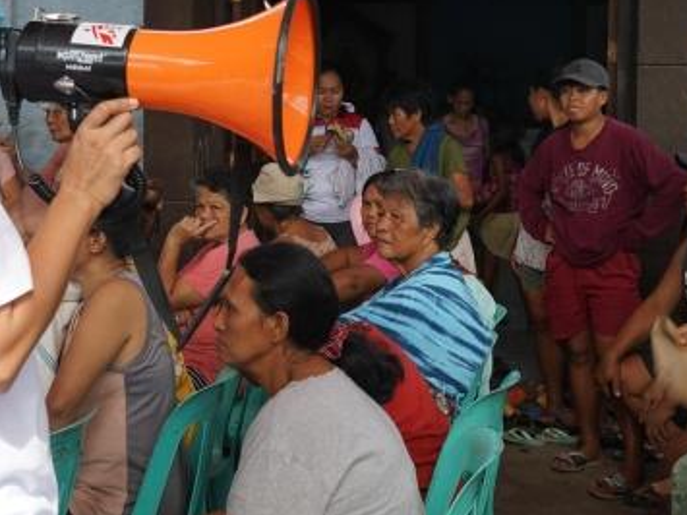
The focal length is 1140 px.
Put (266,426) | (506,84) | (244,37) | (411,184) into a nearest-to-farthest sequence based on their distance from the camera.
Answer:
(244,37) → (266,426) → (411,184) → (506,84)

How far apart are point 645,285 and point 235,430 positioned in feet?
10.9

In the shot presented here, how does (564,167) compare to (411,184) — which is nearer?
(411,184)

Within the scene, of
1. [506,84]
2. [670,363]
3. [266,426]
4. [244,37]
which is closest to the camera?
[244,37]

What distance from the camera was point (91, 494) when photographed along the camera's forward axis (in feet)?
9.23

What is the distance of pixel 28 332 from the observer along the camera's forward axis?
4.29 ft

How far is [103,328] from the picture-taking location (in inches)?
106

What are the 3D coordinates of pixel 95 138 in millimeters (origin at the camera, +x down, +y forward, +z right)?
(-151, 1434, -314)

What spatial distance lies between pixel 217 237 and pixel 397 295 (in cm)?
138

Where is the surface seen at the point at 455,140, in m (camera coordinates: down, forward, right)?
(-0.73, 7.04, 0.70)

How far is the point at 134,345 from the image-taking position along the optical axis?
110 inches

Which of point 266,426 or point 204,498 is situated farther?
point 204,498

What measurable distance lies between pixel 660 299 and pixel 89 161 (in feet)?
10.0

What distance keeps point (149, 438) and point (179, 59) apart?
1.46m

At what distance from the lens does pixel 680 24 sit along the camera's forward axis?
602 cm

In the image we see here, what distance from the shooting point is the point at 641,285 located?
611 cm

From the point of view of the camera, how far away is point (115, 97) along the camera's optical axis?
5.40 ft

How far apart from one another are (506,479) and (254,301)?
2.48 metres

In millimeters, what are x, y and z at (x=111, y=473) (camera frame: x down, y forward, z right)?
(522, 2808, -565)

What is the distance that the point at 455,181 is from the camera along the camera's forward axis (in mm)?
5909

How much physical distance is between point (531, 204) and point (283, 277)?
9.50ft

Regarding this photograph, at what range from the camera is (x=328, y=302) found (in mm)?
2551

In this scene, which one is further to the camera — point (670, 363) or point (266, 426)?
point (670, 363)
